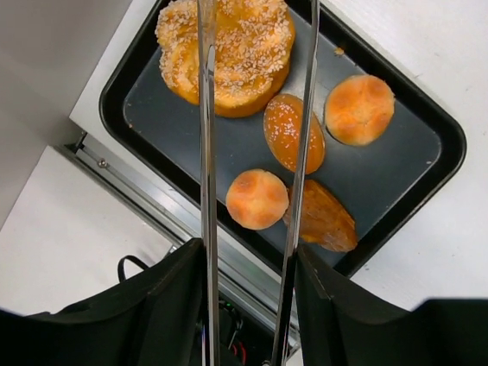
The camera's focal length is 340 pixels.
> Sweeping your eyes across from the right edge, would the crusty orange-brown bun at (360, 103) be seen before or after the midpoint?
Before.
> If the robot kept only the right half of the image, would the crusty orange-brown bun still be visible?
Yes.
